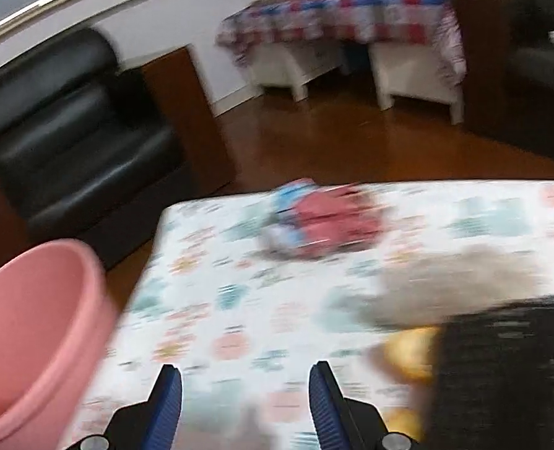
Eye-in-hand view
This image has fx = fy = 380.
Can you tell if pixel (413, 141) is closer to the camera than pixel (127, 166)? Return a boolean.
=> False
Is pixel (396, 53) further back in the scene than pixel (166, 176)? Return a boolean.
=> True
Report the point-to-point distance between pixel (54, 340) and pixel (463, 153). (in feet)
=> About 4.2 ft.
Pixel (354, 129) or pixel (54, 340): which one is nearer the camera?
=> Pixel (54, 340).
Can you tell how far pixel (463, 153) is from the camera? (in feet)
=> About 4.0 ft.
What's the 3D distance pixel (396, 53) to pixel (127, 166)? (in feet)
=> About 3.6 ft.
